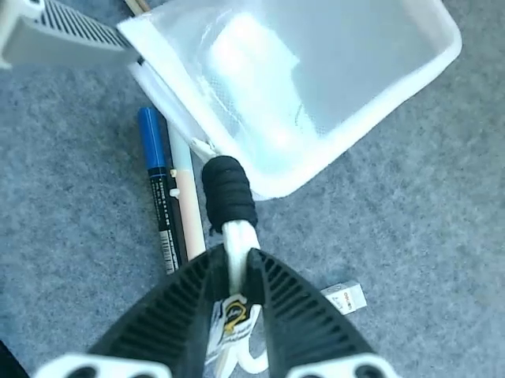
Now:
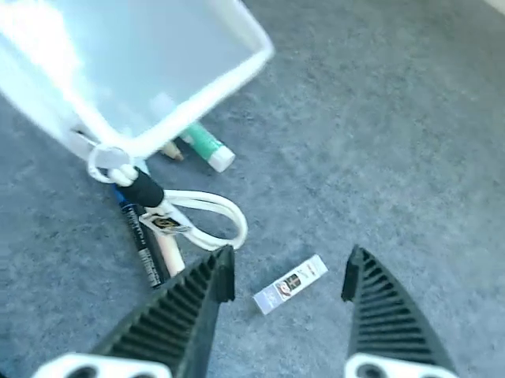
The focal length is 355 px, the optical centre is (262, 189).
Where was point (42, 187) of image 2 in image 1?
[63, 128]
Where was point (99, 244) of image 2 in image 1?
[114, 210]
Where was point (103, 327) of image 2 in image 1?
[105, 304]
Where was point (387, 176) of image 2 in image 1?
[464, 206]
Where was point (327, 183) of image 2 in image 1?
[390, 199]
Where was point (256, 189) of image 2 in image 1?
[306, 187]
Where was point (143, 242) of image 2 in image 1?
[167, 222]
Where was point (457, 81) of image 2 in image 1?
out of view
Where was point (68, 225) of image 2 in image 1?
[85, 181]
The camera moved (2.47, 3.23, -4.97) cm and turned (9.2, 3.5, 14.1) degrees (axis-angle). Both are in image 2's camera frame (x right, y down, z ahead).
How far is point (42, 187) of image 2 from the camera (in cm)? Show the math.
In image 1: (63, 128)
Lens distortion: small
Without the rotation = (63, 128) rotated by (-9.2, -3.5, -14.1) degrees = (32, 238)
Parallax in y = 238 - 187 = 51 px
Pixels from centre = 238 - 189 = 49 px
Depth = (focal length · move down - pixels from centre · move ahead) / parallax = (355 · 3.23 - 49 · (-4.97)) / 51 = (1146.65 - (-243.53)) / 51 = 1390.18 / 51 = 27.3 cm
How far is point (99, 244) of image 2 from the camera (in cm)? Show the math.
In image 1: (114, 210)
Lens distortion: small
Without the rotation = (114, 210) rotated by (-9.2, -3.5, -14.1) degrees = (100, 310)
Parallax in y = 310 - 244 = 66 px
Pixels from centre = 310 - 189 = 121 px
Depth = (focal length · move down - pixels from centre · move ahead) / parallax = (355 · 3.23 - 121 · (-4.97)) / 66 = (1146.65 - (-601.37)) / 66 = 1748.02 / 66 = 26.5 cm
